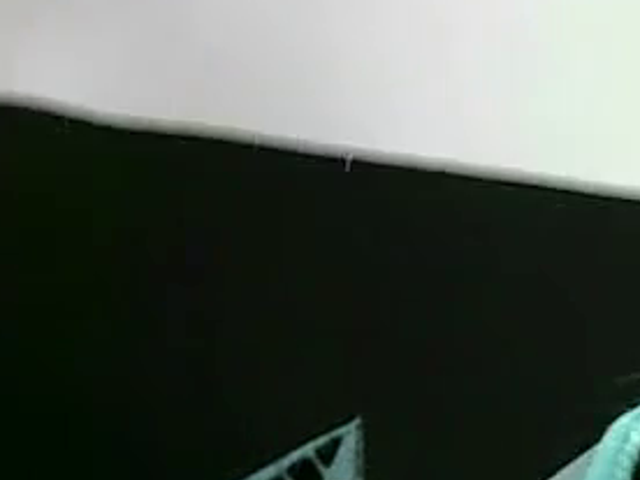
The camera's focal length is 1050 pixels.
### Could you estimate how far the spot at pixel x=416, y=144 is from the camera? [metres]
0.434 m.

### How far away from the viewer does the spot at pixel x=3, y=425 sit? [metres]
0.350 m.

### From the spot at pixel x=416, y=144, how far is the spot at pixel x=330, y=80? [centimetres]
4.4 cm.

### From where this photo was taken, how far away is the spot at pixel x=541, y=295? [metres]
0.398 m.

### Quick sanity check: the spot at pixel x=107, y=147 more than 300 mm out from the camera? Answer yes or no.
Yes.

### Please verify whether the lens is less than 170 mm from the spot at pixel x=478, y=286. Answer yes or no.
No.

